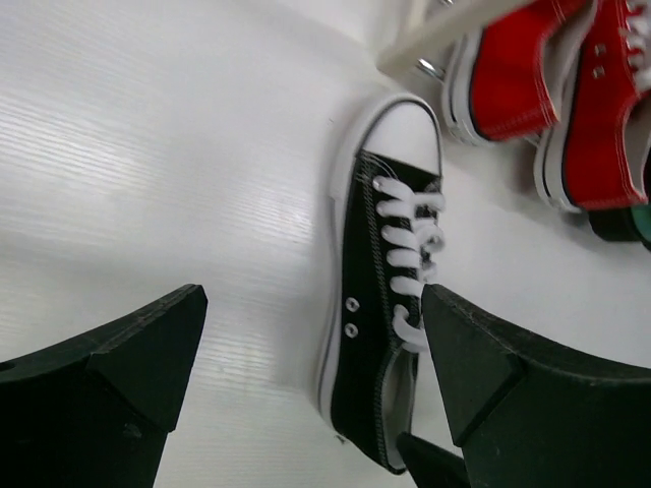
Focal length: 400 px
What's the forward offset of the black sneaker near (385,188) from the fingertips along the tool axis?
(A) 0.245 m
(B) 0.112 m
(B) 0.112 m
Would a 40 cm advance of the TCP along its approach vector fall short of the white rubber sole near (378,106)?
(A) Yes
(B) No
(B) No
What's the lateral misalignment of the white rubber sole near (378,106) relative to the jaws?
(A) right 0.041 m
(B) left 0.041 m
(A) right 0.041 m
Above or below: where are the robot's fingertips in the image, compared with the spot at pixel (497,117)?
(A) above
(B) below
(B) below
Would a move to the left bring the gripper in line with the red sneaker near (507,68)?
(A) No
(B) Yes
(A) No
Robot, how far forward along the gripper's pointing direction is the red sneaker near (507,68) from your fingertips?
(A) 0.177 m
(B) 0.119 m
(A) 0.177 m
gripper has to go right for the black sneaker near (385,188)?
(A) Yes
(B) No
(A) Yes
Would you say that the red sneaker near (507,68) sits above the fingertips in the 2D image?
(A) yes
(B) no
(A) yes
